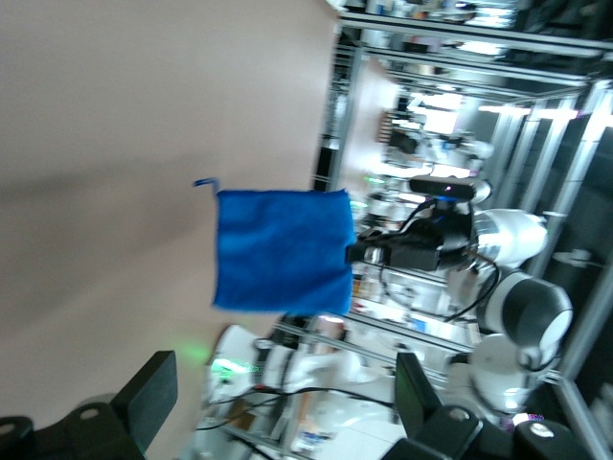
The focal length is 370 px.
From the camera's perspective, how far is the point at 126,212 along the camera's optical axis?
55.7cm

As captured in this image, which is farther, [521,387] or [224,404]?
[224,404]

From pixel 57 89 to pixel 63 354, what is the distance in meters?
0.34

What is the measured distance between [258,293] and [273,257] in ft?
0.15

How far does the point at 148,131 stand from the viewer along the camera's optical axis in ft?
1.84

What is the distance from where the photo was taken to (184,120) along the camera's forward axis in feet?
2.09

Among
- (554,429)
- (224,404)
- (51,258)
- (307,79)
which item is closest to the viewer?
(554,429)

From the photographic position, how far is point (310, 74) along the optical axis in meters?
1.22

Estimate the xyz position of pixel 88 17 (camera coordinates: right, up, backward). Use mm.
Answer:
(-254, 249, -423)

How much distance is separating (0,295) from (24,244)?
0.06 metres

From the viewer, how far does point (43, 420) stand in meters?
0.50

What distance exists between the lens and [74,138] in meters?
0.44

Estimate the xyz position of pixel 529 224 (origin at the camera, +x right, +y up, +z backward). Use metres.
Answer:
(0.351, 0.015, -0.589)

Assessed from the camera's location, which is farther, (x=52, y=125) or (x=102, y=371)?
(x=102, y=371)

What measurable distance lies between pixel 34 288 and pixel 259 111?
632 millimetres

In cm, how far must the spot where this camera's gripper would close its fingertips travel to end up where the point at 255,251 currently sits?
28.8

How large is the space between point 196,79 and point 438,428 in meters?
0.67

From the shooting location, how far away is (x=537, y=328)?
518 millimetres

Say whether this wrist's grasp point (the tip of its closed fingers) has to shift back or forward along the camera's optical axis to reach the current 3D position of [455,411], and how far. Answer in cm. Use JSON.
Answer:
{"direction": "back", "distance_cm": 5.9}

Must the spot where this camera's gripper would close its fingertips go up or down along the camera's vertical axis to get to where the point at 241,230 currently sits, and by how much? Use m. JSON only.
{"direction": "up", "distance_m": 0.067}

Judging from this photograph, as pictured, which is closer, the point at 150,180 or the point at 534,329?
the point at 534,329

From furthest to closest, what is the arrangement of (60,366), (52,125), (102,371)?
(102,371) → (60,366) → (52,125)

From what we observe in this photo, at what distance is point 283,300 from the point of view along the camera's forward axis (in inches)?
17.37

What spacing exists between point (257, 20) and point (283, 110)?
0.961ft

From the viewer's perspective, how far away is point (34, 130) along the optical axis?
0.40 m

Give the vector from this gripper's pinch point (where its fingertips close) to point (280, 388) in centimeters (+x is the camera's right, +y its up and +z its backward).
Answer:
(-6.6, -34.0, -80.1)

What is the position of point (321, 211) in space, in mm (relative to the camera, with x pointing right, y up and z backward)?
(15, 28, -456)
